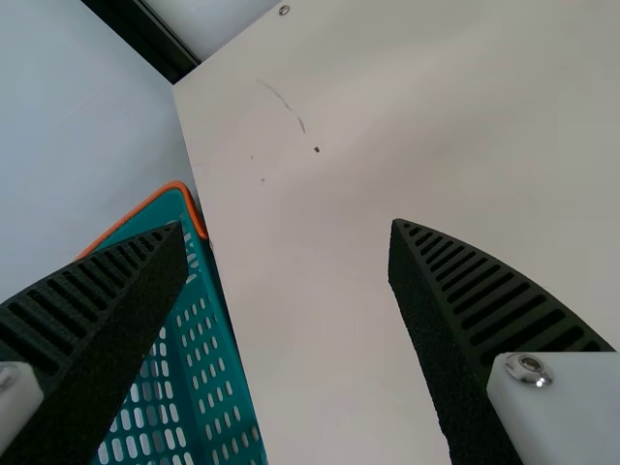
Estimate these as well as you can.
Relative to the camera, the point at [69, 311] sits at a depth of 8.3 cm.
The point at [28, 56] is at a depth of 43.9 cm.
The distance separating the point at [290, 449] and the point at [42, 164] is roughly 54.1 cm.
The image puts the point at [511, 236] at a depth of 24.3 cm.
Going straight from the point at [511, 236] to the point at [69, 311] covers 24.3 cm.
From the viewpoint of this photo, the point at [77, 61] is 46.2 cm away.
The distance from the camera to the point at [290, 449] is 25.6 cm.
